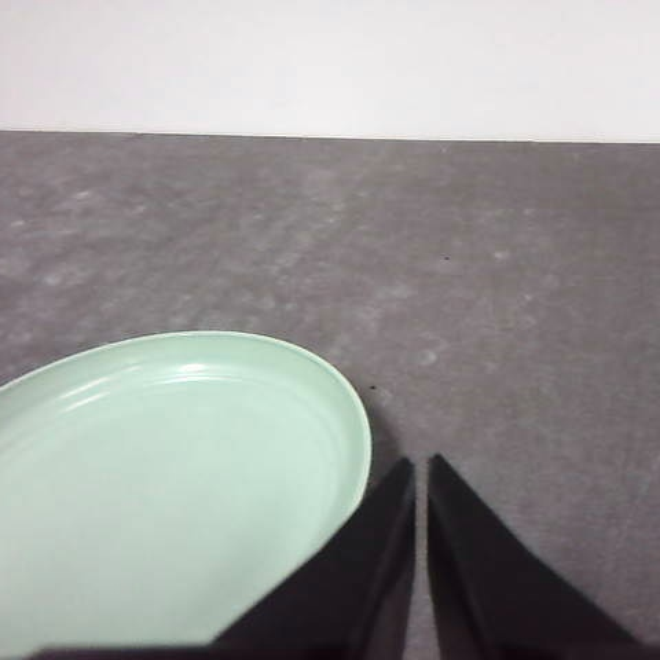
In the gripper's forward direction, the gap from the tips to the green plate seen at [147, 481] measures 13.6 cm.
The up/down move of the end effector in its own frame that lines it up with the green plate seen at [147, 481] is 9.6 cm down.
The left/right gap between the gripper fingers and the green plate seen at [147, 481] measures 12.4 cm left.
